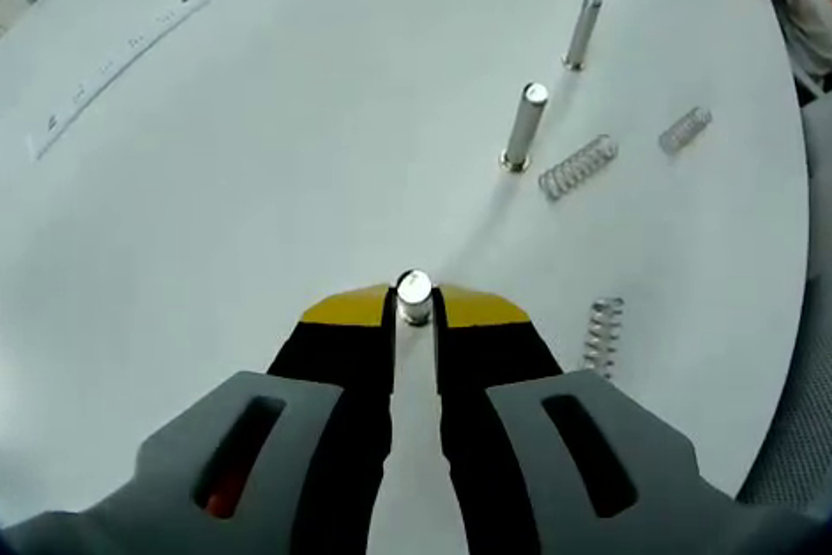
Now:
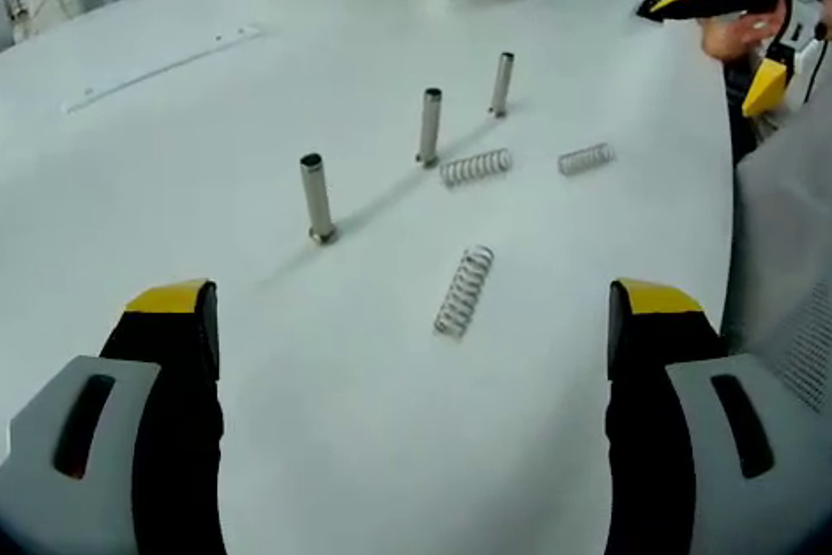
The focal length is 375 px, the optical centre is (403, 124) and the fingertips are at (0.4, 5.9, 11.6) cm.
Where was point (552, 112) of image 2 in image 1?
[631, 56]
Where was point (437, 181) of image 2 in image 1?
[533, 191]
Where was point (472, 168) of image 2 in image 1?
[575, 171]
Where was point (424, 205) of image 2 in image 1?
[531, 233]
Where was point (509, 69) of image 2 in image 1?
[593, 20]
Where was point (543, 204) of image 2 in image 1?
[657, 207]
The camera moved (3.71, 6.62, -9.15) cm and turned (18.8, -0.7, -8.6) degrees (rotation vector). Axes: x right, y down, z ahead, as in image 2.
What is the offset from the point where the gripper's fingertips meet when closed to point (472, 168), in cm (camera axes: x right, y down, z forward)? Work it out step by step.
In image 1: (575, 171)
Lens distortion: small
Without the rotation = (575, 171) rotated by (-18.8, 0.7, 8.6) degrees = (581, 337)
Shift in y = 337 − 168 = 169 px
Pixels from centre = 337 − 124 = 213 px
Depth = (focal length × move down − pixels from centre × move ahead) ÷ shift = (375 × 6.62 − 213 × (-9.15)) ÷ 169 = (2482.5 − (-1948.95)) ÷ 169 = 4431.45 ÷ 169 = 26.2 cm
Right of the camera = (x − centre x) × depth ÷ focal length = (472 − 403) × 26.2 ÷ 375 = 4.8 cm
Down from the camera = (y − centre y) × depth ÷ focal length = (168 − 124) × 26.2 ÷ 375 = 3.1 cm
From the fingertips = (right, down, depth) − fingertips = (4.8, 3.1, 26.2) − (0.4, 5.9, 11.6) = (4.4, -2.8, 14.6) cm
Would the fingertips close on that exact spot? no
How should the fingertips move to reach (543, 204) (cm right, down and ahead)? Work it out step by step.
In image 1: (657, 207)
Lens distortion: too large to triangulate
Depth by eye ≈ 23.5 cm
Right of the camera ≈ 9.3 cm
Down from the camera ≈ 5.3 cm
From the fingertips = (right, down, depth) − fingertips = (9.3, 5.3, 23.5) − (0.4, 5.9, 11.6) = (8.9, -0.6, 11.9) cm
Would the fingertips close on that exact spot? no
